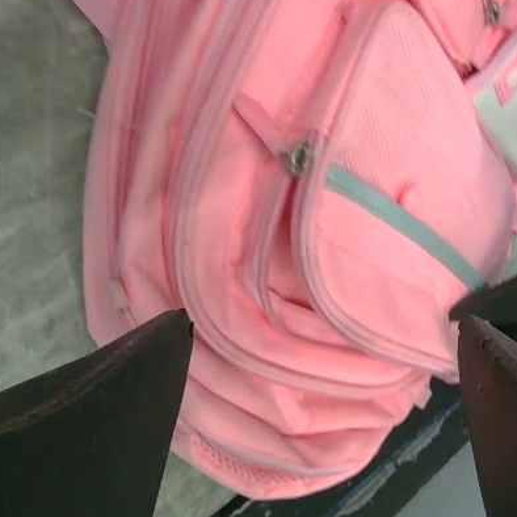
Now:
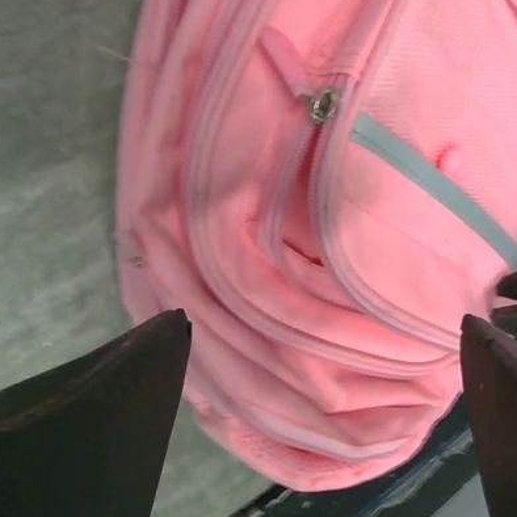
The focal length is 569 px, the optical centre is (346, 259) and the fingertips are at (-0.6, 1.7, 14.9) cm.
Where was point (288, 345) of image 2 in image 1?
[259, 375]
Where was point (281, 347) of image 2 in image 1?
[252, 377]
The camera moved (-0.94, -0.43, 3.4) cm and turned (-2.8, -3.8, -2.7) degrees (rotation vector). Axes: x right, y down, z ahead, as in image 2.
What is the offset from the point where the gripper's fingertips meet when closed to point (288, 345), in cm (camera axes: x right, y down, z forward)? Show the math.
Same point in image 1: (259, 375)
Lens distortion: small
Corrected for the turn = (259, 375) rotated by (2.8, 3.8, 2.7) degrees = (293, 342)
Parallax in x = 293 − 288 = 5 px, too small to triangulate
Estimated depth ≈ 23.7 cm
Right of the camera = (x − centre x) × depth ÷ focal length = (288 − 346) × 23.7 ÷ 569 = -2.4 cm
Down from the camera = (y − centre y) × depth ÷ focal length = (345 − 259) × 23.7 ÷ 569 = 3.6 cm
Offset = (right, down, depth) − fingertips = (-2.4, 3.6, 23.7) − (-0.6, 1.7, 14.9) = (-1.8, 1.9, 8.8) cm
Between the fingers? no
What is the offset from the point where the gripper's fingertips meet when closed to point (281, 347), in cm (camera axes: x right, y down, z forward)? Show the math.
Same point in image 1: (252, 377)
Lens distortion: small
Corrected for the turn = (252, 377) rotated by (2.8, 3.8, 2.7) degrees = (286, 344)
Parallax in x = 286 − 281 = 5 px, too small to triangulate
Estimated depth ≈ 24.1 cm
Right of the camera = (x − centre x) × depth ÷ focal length = (281 − 346) × 24.1 ÷ 569 = -2.8 cm
Down from the camera = (y − centre y) × depth ÷ focal length = (347 − 259) × 24.1 ÷ 569 = 3.7 cm
Offset = (right, down, depth) − fingertips = (-2.8, 3.7, 24.1) − (-0.6, 1.7, 14.9) = (-2.2, 2.0, 9.2) cm
Between the fingers? no
